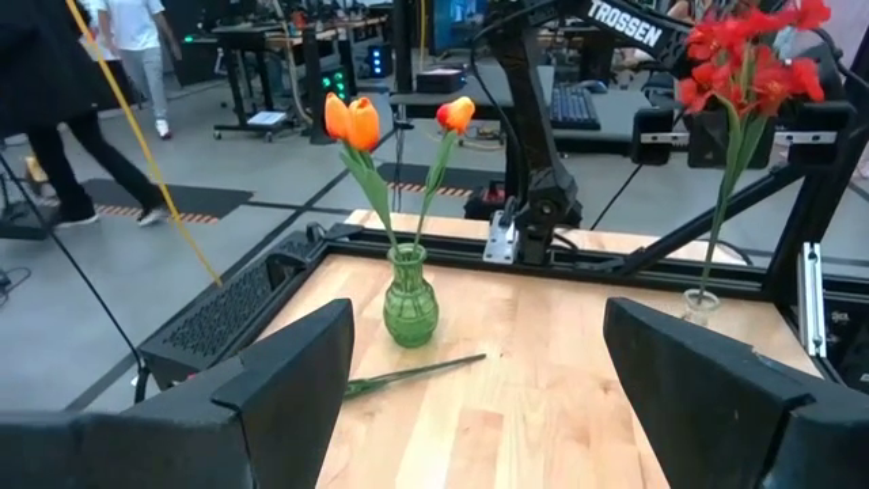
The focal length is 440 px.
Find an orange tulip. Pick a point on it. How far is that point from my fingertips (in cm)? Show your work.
Where the fingertips would meet: pixel (479, 325), depth: about 11.0 cm
Orange tulip: pixel (454, 116), depth: about 45.9 cm
Ahead = object depth - fingertip depth = 45.9 - 11.0 = 34.9 cm
Right of the fingertips: about 0.7 cm
Down from the fingertips: about -15.8 cm
Distance = sqrt(ahead^2 + right^2 + down^2) = sqrt(34.9^2 + 0.7^2 + (-15.8)^2) = 38.3 cm
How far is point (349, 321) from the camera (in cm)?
10.5
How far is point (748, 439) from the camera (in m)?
0.063
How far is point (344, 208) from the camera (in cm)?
300.2
